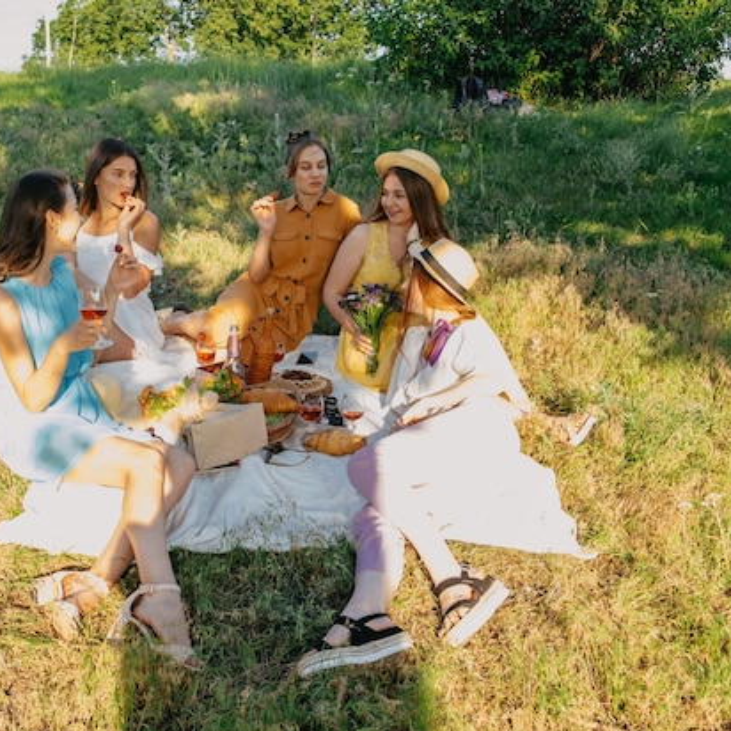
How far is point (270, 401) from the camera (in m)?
4.95
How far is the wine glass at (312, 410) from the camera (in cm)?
509.4
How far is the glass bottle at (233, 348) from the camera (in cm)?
517.6
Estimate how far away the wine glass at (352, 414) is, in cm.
527.7
